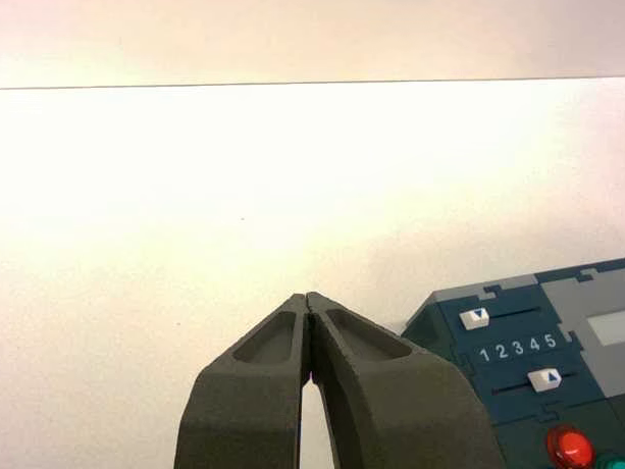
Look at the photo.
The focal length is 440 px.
How far from the camera would you say the surface at (308, 58) is?

61.7cm

How far from the camera would you say the surface at (138, 339) is?

40.6cm

How far from the camera would you say the surface at (174, 302) is?

43.2cm

How far from the camera would you say the surface at (340, 21) is?

58.3cm

How far from the camera would you say the surface at (209, 91) is?

61.0cm

